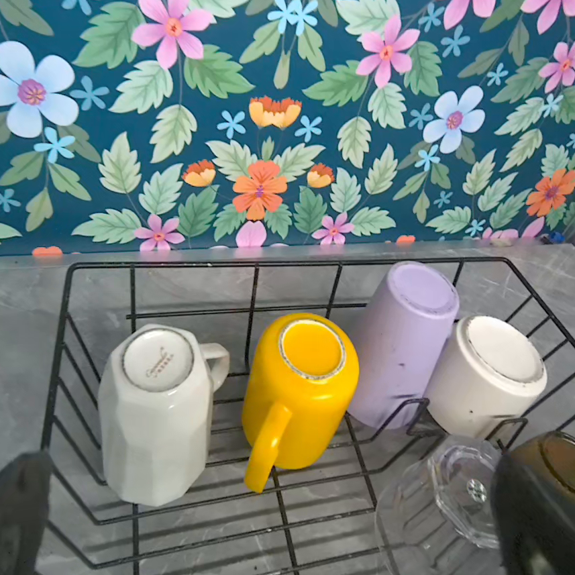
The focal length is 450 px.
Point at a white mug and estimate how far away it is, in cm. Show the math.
Position in the image: (164, 373)
Opposite edges: (133, 503), (176, 329)
Apparent size = √((176 − 133)² + (503 − 329)²) = 179 px
True size ≈ 12.1 cm
Depth = focal length × true size ÷ apparent size = 450 × 12.1 ÷ 179 = 30.4 cm
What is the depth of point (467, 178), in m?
0.664
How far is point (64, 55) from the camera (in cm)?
42.4
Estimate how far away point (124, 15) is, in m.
0.418
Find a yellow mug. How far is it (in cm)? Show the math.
Position in the image: (303, 381)
Opposite edges: (282, 467), (318, 317)
Apparent size = √((318 − 282)² + (467 − 317)²) = 154 px
True size ≈ 11.6 cm
Depth = focal length × true size ÷ apparent size = 450 × 11.6 ÷ 154 = 33.9 cm
